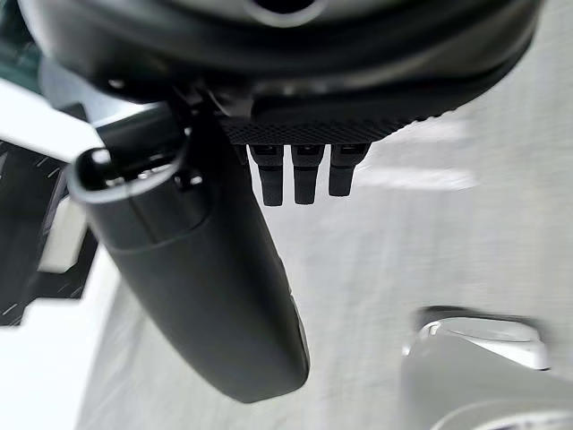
Find the real distance, not the image one, between pixel (x=268, y=351) and pixel (x=154, y=391).

1.090 m.

whats closer to the camera pixel (x=190, y=179) or pixel (x=268, y=351)

Pixel (x=190, y=179).

between pixel (x=434, y=291) and pixel (x=325, y=350) which is further from camera

Pixel (x=325, y=350).

Distance from camera: which is greater, pixel (x=507, y=236) or pixel (x=154, y=391)?

Pixel (x=154, y=391).

Find the depth of pixel (x=531, y=243).

0.460 m.

